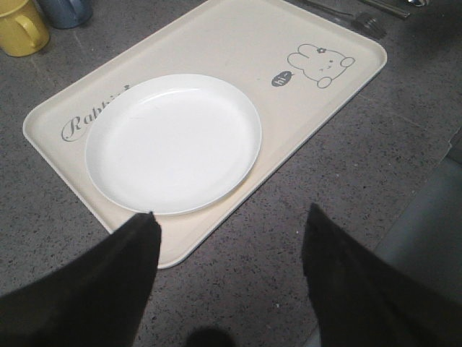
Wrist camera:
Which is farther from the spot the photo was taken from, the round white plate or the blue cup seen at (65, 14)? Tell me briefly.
the blue cup
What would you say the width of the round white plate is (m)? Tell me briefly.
Something like 0.181 meters.
